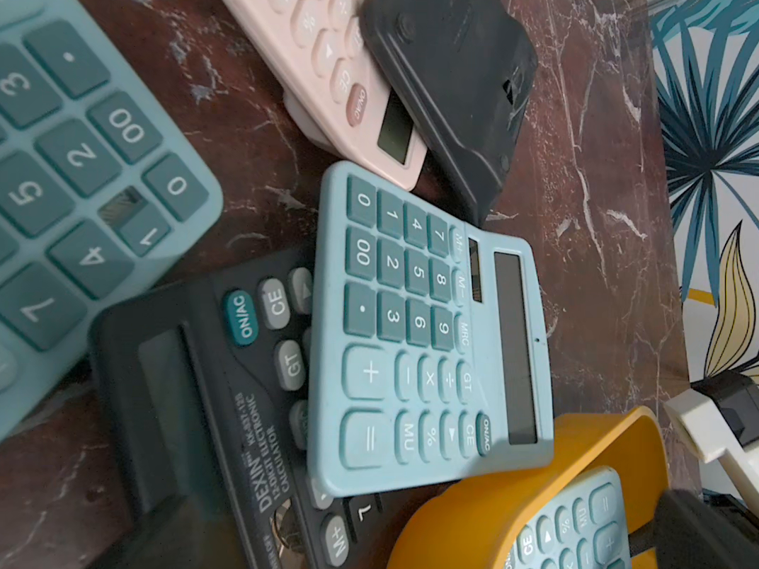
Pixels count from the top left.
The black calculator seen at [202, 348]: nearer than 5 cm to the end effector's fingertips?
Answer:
no
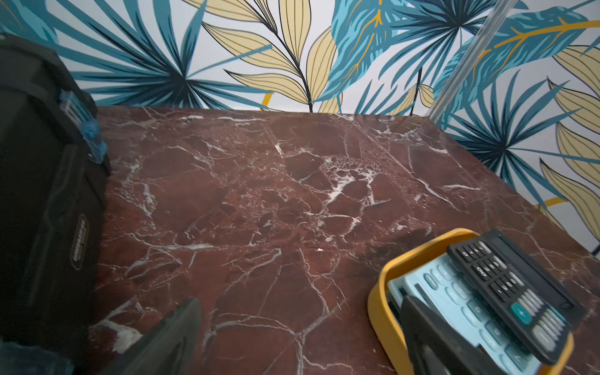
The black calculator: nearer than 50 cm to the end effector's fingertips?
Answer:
yes
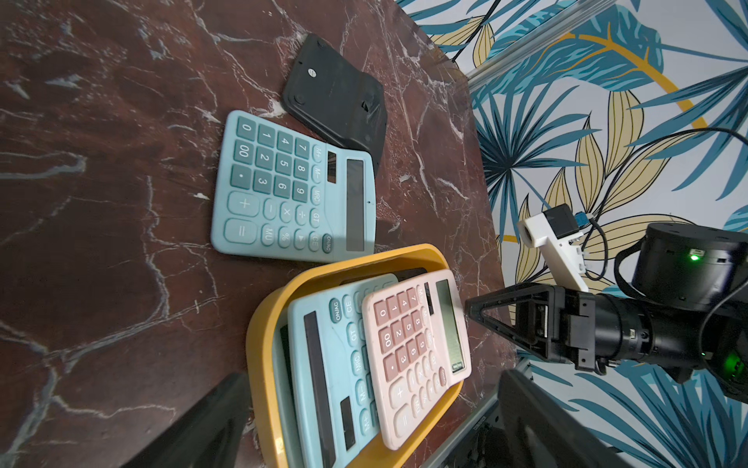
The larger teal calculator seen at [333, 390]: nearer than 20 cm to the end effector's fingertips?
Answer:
yes
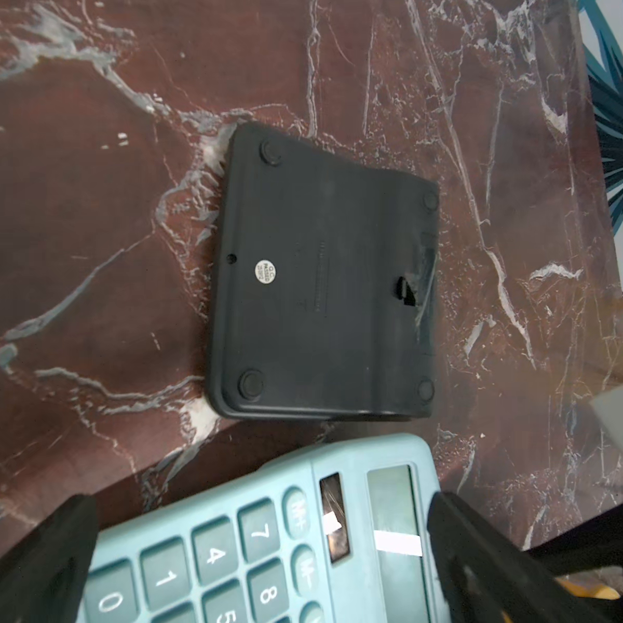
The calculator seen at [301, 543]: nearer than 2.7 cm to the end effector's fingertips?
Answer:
no
